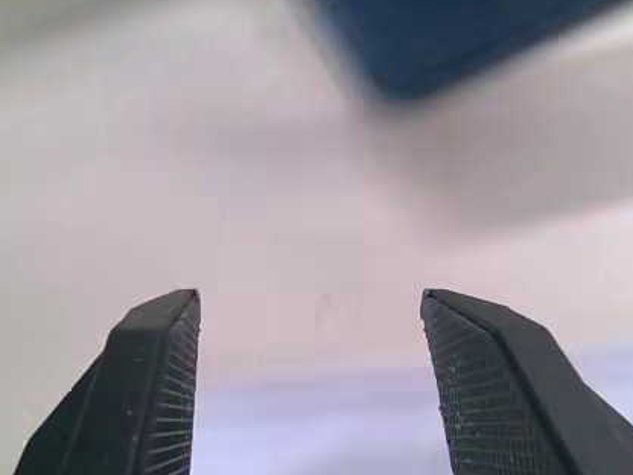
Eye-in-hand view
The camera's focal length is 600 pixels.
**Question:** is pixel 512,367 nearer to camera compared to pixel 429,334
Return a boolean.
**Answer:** true

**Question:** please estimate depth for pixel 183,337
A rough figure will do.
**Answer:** 81 millimeters

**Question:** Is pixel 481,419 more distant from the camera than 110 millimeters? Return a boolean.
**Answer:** false

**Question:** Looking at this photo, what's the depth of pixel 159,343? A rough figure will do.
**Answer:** 73 millimeters

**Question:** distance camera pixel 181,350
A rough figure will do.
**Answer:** 79 millimeters

